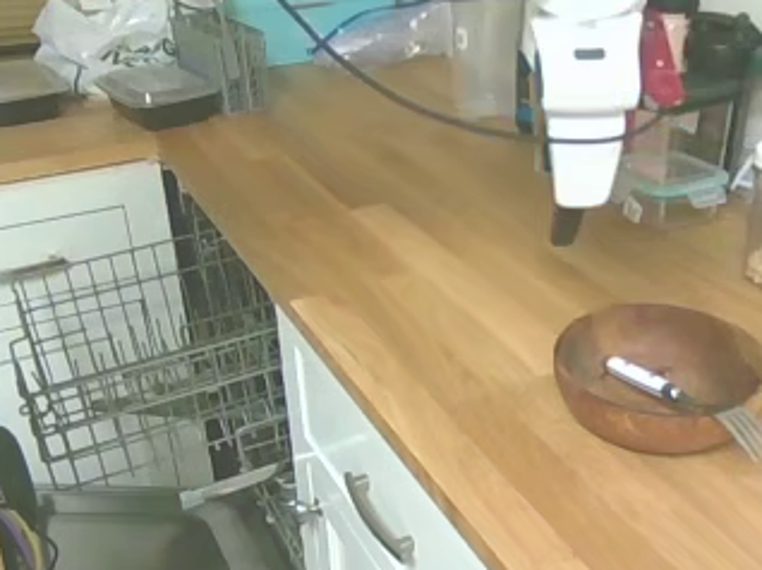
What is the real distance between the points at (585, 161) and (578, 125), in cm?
2.6
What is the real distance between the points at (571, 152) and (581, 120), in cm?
2.1
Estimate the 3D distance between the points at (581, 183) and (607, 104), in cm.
6.1
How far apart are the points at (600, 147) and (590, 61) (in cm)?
5.6
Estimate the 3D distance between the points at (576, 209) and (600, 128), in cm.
11.4
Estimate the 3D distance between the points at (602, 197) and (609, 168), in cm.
2.5
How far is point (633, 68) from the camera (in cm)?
60.9
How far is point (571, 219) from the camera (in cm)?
73.7
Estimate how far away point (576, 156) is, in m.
0.63
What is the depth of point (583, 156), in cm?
62.8
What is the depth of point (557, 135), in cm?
62.1
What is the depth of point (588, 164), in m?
0.63
